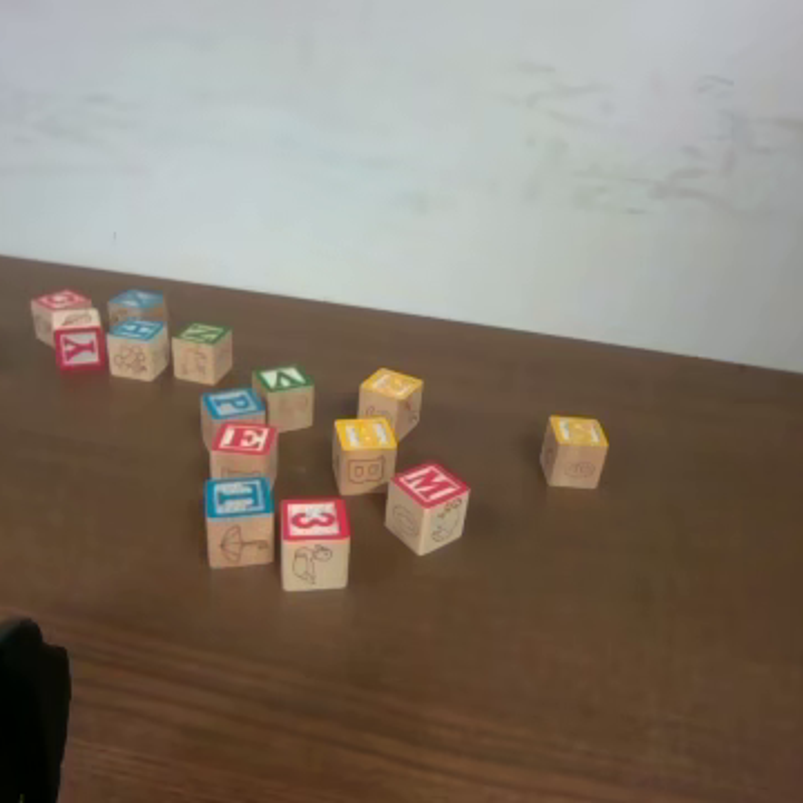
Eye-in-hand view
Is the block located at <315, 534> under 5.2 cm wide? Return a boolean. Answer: true
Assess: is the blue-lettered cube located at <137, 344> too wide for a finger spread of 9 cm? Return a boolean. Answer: false
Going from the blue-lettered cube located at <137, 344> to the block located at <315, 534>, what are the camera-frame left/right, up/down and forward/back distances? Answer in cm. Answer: right by 13.8 cm; down by 9.8 cm; back by 15.2 cm
